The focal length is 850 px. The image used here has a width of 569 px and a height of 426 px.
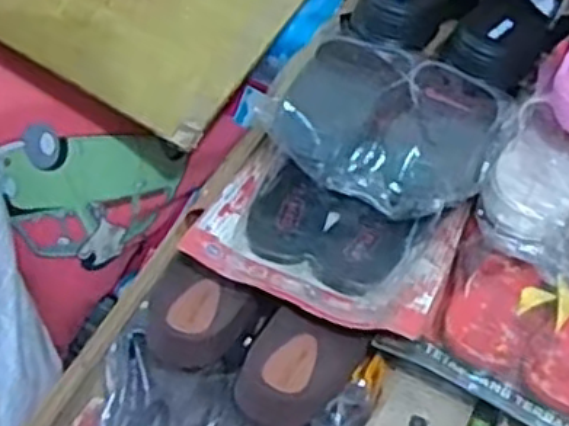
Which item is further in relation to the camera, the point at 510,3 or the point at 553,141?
the point at 510,3

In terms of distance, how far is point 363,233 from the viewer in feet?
2.351

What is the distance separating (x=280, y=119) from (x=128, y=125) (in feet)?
1.277

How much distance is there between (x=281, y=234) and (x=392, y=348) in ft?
0.440

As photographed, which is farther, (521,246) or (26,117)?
(26,117)

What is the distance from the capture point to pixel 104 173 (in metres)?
1.070

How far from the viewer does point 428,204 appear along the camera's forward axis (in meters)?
0.705

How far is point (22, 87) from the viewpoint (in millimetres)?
1039

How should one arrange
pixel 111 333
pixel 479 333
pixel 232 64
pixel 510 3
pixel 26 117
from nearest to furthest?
pixel 479 333
pixel 111 333
pixel 510 3
pixel 232 64
pixel 26 117

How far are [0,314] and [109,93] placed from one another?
27.0 centimetres

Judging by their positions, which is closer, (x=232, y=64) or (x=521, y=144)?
(x=521, y=144)

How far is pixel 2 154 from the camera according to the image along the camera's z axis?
3.483 feet

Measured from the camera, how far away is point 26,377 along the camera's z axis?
0.965 m

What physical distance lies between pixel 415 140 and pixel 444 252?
0.110 meters

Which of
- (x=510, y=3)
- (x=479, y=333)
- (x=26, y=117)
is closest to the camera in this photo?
(x=479, y=333)

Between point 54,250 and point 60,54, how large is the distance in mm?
247

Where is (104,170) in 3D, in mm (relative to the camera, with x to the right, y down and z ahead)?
(-224, -52, 1070)

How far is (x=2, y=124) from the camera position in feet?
3.447

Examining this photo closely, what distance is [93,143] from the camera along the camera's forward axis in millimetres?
1067

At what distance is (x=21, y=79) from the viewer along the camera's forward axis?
1034mm

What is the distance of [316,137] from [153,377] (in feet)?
0.774

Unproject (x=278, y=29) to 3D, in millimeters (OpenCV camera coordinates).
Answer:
(-6, -211, 980)

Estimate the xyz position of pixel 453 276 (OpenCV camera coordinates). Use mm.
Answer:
(140, 53, 697)
